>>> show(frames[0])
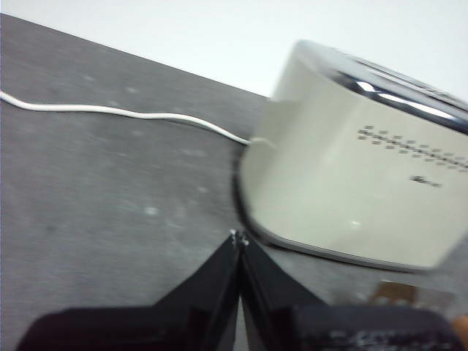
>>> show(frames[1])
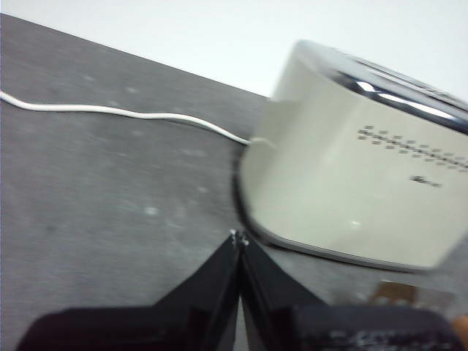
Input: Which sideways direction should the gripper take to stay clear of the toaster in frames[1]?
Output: left
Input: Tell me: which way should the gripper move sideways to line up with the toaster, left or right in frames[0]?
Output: right
